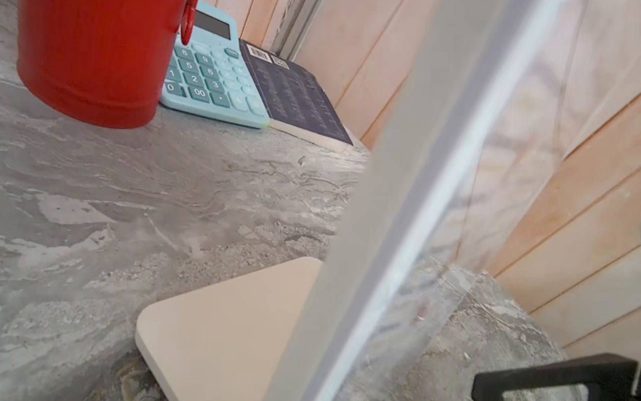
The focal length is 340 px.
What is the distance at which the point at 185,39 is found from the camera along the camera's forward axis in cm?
23.7

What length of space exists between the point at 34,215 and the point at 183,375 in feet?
0.36

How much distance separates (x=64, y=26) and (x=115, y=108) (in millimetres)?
50

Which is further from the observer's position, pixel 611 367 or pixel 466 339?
pixel 466 339

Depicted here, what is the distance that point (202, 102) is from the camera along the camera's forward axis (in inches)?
12.08

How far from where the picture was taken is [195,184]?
24.9 centimetres

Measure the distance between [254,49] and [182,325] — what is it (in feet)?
1.33

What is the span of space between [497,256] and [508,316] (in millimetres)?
143

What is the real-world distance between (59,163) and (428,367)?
28.8 cm

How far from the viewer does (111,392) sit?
12.8cm

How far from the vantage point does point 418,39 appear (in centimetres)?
54.8

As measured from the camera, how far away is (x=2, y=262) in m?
0.14

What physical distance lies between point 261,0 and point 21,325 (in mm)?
535

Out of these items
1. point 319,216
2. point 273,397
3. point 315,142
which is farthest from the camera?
point 315,142

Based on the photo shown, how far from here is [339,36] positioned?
1.958ft

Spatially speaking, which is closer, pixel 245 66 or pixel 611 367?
pixel 611 367

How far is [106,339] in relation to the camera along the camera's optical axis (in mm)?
141

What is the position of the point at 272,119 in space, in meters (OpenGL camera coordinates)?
(-0.053, 0.079, -0.376)

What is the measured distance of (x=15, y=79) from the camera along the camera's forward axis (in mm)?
218

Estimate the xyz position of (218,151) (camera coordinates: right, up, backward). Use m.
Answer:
(-0.090, 0.038, -0.294)

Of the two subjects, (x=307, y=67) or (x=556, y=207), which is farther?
(x=307, y=67)

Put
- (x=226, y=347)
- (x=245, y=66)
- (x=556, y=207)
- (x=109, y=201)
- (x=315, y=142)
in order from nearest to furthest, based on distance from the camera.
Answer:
(x=226, y=347), (x=109, y=201), (x=245, y=66), (x=315, y=142), (x=556, y=207)

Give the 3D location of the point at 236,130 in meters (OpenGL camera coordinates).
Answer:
(-0.083, 0.062, -0.335)
